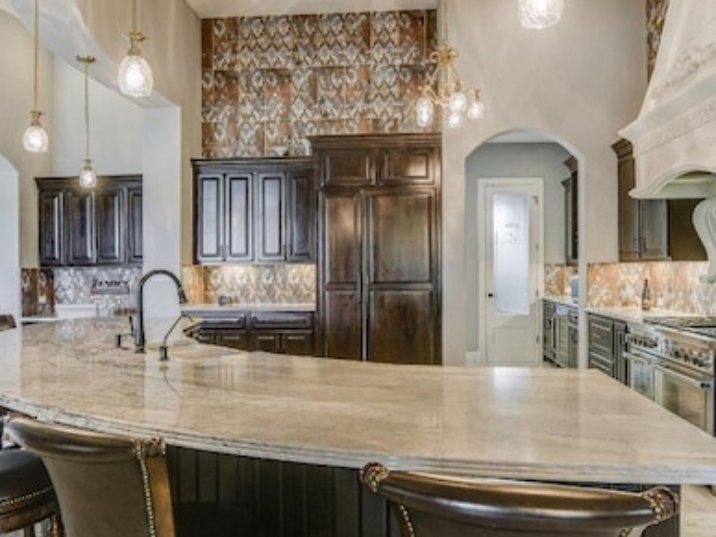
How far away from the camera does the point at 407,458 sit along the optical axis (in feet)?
4.54

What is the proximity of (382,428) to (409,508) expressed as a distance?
1.84 feet

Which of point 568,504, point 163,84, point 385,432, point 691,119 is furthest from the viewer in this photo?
point 163,84

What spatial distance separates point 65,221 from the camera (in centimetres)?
737

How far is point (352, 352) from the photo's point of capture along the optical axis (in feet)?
20.1

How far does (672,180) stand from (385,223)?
2.59 metres

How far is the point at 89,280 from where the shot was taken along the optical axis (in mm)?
7559

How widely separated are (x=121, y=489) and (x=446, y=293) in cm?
476

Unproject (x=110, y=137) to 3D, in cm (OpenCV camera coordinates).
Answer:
(-300, -158, 765)

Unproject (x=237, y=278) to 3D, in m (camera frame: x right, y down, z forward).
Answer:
(-1.34, 0.12, 7.02)

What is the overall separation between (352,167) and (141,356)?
3.69m

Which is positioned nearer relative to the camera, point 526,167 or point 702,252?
point 702,252

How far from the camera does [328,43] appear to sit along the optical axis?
6.77 metres

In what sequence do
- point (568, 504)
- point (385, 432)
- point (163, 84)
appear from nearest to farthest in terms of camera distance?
point (568, 504)
point (385, 432)
point (163, 84)

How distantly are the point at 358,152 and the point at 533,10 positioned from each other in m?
3.78

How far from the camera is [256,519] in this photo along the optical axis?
1.86 metres

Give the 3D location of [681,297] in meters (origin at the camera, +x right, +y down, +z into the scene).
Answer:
(2.82, 0.25, 5.31)

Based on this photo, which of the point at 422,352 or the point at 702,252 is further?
the point at 422,352

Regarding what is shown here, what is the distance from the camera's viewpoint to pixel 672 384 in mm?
3999

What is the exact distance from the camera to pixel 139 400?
1965 mm

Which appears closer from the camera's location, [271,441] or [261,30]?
[271,441]

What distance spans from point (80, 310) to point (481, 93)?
518 cm

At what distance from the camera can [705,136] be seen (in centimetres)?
376
